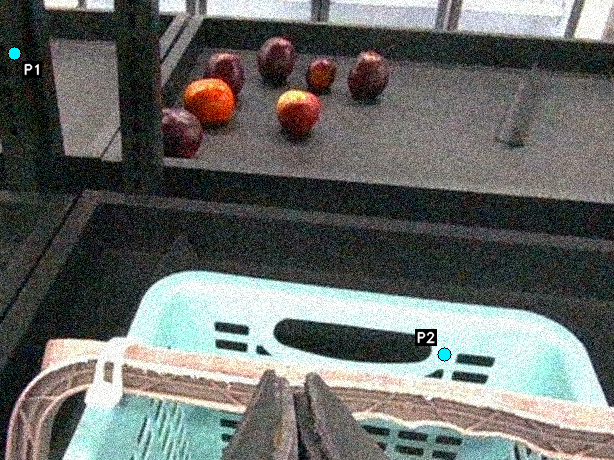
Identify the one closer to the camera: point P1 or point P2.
point P2
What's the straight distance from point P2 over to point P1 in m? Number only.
0.562
